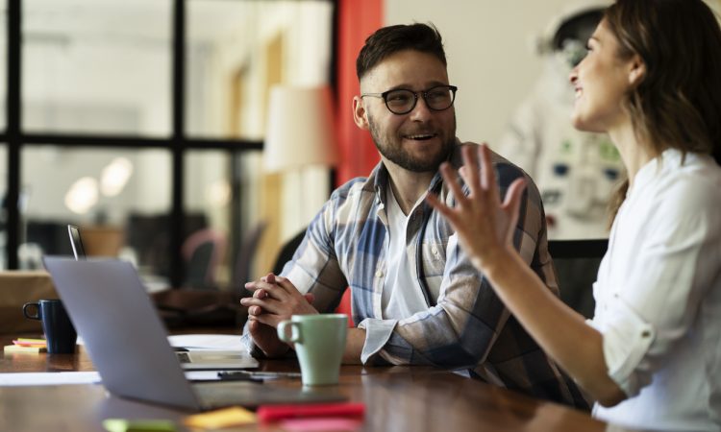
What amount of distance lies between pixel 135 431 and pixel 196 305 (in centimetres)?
158

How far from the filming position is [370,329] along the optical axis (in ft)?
5.70

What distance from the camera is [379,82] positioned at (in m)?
2.12

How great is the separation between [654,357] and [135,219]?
550cm

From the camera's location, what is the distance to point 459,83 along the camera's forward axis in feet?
17.4

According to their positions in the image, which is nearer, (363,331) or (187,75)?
(363,331)

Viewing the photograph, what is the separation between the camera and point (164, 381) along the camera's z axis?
1.21 m

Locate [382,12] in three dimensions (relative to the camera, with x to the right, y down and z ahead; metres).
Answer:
(0.11, -1.03, 5.24)

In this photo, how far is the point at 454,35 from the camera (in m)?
5.28

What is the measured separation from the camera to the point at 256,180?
6.26 m

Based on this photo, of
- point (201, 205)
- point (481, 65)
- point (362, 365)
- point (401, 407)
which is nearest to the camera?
point (401, 407)

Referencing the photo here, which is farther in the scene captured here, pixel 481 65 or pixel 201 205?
pixel 201 205

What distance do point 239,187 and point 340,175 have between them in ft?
2.80

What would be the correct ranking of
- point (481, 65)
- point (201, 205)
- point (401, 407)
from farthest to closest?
point (201, 205), point (481, 65), point (401, 407)

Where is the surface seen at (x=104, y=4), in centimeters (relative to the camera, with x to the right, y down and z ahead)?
(-149, -123, 600)

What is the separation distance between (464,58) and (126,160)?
2151mm

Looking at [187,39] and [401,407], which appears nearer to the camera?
[401,407]

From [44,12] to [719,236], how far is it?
4.99m

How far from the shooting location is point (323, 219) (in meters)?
2.19

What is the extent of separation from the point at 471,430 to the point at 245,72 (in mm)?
5426

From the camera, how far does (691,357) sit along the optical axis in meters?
1.37

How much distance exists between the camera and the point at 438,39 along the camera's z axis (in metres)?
2.14

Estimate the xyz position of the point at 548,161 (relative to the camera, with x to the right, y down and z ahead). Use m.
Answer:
(0.91, -0.26, 4.99)
